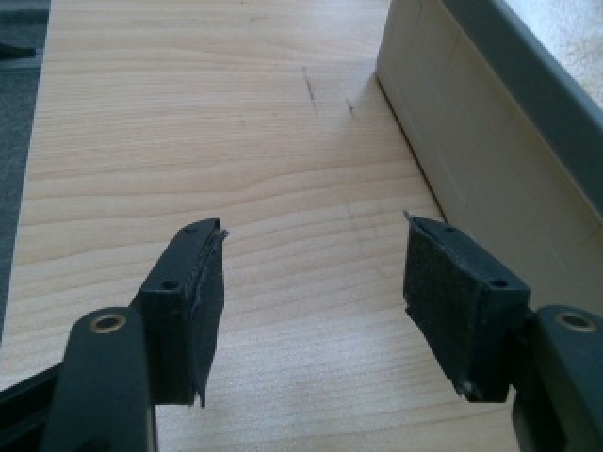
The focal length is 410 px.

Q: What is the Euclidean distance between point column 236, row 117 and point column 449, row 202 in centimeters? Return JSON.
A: {"result_cm": 11.7}
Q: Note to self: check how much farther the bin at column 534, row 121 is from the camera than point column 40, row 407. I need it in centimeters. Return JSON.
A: {"result_cm": 6.9}
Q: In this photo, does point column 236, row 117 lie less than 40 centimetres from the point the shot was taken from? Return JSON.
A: {"result": true}
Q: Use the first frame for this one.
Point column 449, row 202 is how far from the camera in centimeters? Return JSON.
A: {"result_cm": 19.3}
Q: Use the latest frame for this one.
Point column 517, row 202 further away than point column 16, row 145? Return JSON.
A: {"result": false}
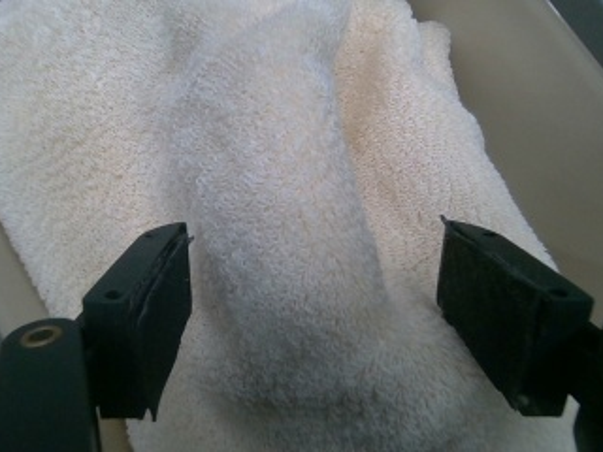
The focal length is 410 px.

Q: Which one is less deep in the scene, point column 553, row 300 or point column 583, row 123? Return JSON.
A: {"result": "point column 553, row 300"}
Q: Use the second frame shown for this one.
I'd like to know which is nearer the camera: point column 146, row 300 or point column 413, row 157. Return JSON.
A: {"result": "point column 146, row 300"}
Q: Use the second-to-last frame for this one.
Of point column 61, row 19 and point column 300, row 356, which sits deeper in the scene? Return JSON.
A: {"result": "point column 61, row 19"}
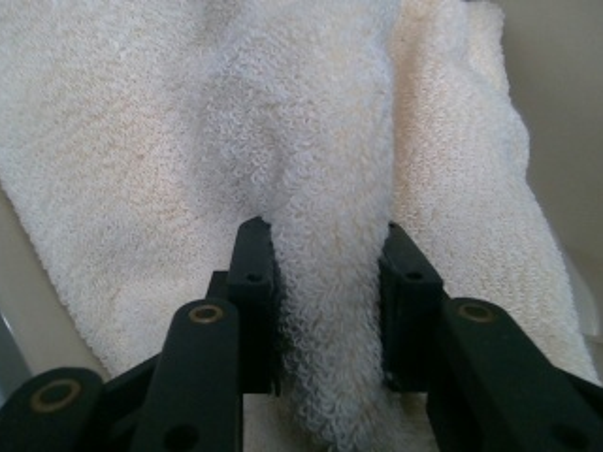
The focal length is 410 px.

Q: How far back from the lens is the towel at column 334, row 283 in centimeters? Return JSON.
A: {"result_cm": 8.4}
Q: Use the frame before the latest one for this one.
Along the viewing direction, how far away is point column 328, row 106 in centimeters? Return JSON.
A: {"result_cm": 9.5}
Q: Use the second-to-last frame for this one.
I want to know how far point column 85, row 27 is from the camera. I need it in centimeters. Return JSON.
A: {"result_cm": 13.0}
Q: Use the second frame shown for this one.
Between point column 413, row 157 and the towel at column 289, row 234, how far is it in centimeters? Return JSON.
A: {"result_cm": 5.8}
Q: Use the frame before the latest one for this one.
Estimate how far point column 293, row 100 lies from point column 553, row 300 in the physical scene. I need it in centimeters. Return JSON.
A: {"result_cm": 6.3}
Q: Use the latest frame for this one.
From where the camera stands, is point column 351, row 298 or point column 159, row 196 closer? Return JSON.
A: {"result": "point column 351, row 298"}
